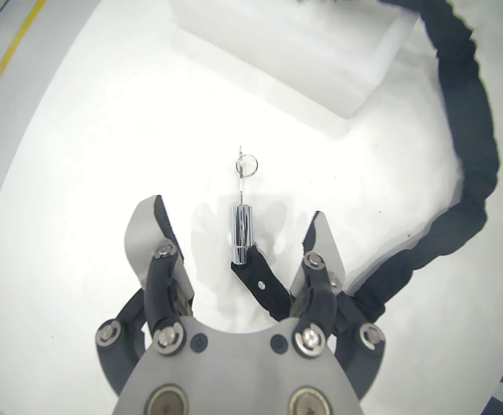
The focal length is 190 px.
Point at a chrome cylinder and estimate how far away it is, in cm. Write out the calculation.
Pixel: (241, 212)
Endpoints: (242, 264), (243, 205)
Apparent size = √((243 - 242)² + (264 - 205)²) = 59 px
Physical size ≈ 4.9 cm
Distance from the camera = focal length · physical size / apparent size = 190 · 4.9 / 59 = 15.8 cm
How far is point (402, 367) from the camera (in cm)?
16.3
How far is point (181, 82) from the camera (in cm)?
18.1
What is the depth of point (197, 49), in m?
0.18
